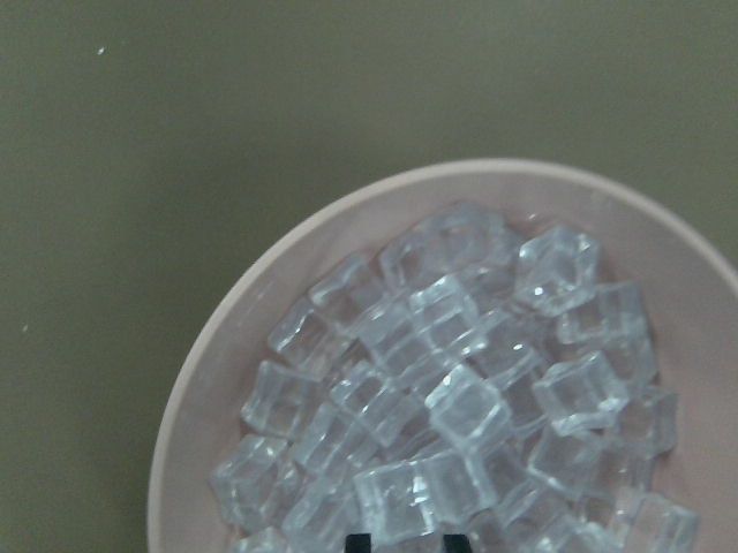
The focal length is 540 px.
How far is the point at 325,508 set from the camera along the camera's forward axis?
0.681ft

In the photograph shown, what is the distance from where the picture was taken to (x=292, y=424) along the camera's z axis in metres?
0.22

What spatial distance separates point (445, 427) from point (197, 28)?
0.695 feet

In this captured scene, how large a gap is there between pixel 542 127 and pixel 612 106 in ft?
0.12

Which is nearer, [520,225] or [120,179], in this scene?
[520,225]

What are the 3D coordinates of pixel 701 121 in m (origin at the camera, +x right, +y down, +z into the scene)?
(0.166, -0.079, 0.266)

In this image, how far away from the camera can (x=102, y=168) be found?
0.25m

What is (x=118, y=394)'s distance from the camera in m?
0.25

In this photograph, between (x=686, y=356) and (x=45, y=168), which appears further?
(x=45, y=168)

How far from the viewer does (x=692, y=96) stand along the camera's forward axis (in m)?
0.27

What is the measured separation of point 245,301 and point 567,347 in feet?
0.42

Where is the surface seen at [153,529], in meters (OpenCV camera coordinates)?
(-0.070, 0.081, 0.173)

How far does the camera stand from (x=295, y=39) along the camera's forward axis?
254 millimetres

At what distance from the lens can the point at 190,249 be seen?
0.25 m

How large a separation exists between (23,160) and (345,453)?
0.645ft

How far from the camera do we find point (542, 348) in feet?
0.71

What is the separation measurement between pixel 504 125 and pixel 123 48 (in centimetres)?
18.3

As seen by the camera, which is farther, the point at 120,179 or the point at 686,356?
the point at 120,179

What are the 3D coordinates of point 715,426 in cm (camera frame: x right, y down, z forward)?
(13.7, 5.9, 21.2)

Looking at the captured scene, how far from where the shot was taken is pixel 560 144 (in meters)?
0.26

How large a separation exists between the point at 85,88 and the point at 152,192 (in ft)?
0.19
